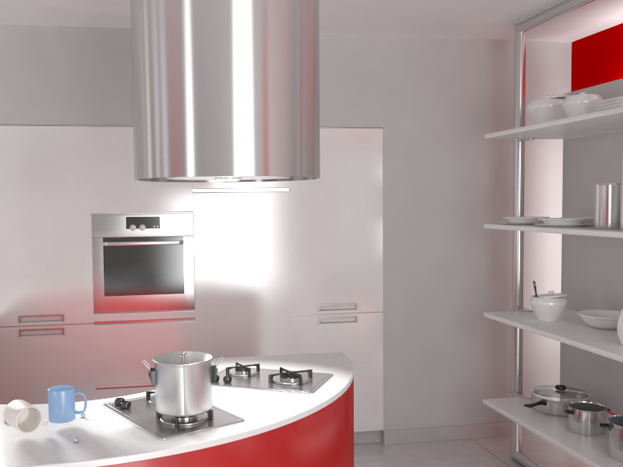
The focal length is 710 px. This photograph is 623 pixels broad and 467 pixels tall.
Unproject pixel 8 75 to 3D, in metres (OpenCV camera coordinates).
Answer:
(-1.73, -0.91, 4.01)

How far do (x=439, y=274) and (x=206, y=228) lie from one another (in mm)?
1534

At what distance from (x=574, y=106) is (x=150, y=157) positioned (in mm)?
2246

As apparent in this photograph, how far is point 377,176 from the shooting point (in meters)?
4.54

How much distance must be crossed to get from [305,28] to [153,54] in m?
0.50

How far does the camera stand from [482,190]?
185 inches

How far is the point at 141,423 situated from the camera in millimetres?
2192

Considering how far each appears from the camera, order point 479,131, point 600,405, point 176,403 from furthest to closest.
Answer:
point 479,131
point 600,405
point 176,403

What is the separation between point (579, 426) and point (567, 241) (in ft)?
4.01

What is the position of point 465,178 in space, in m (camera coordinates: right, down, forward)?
(1.00, -0.35, 4.68)

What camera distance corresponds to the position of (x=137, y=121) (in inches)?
91.2

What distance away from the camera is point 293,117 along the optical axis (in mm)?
2269

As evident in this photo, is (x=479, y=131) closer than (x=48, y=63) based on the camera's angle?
No

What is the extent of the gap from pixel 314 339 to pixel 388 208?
95 cm

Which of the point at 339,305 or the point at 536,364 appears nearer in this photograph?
the point at 339,305

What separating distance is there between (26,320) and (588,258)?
3.27 meters

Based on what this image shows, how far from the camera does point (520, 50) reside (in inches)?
166

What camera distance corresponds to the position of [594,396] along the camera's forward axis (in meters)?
4.13

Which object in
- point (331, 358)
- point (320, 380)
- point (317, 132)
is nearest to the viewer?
point (317, 132)

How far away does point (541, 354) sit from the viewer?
15.9 feet

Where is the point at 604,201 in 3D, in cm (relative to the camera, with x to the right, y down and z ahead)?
(132, -14, 330)

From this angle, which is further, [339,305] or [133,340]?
[339,305]

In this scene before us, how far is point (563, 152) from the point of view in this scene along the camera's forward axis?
439 centimetres
